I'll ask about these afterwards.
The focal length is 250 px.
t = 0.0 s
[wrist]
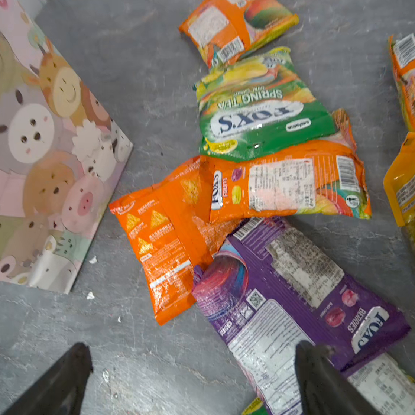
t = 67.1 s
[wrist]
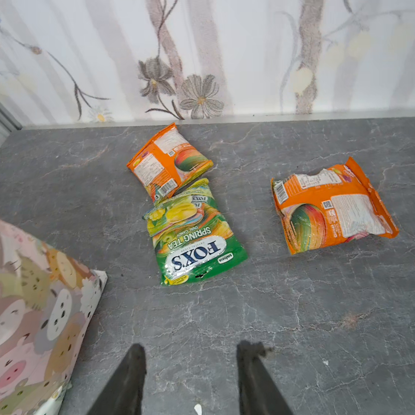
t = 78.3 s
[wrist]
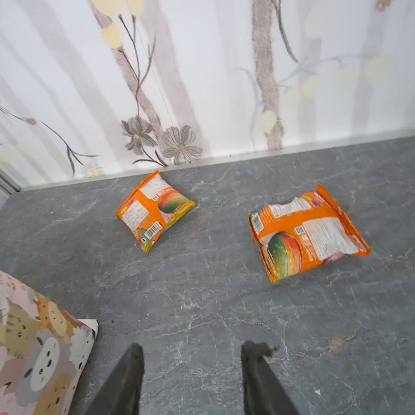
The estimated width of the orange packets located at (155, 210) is 11.9 cm.
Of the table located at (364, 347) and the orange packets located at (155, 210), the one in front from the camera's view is the table.
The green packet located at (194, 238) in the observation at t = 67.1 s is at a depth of 38.7 cm.
